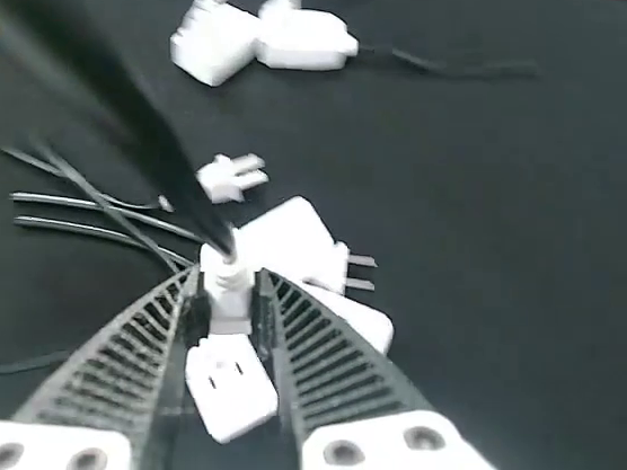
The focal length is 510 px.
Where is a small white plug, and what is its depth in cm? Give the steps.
Pixel: (232, 390)
Edge pixels: (194, 401), (262, 365)
Size in the image = √((262 − 194)² + (401 − 365)²) = 77 px
True size ≈ 2.9 cm
Distance from the camera = focal length × true size ÷ size in the image = 510 × 2.9 ÷ 77 = 19.2 cm
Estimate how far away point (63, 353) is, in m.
0.22
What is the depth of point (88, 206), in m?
0.25
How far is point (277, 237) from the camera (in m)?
0.23
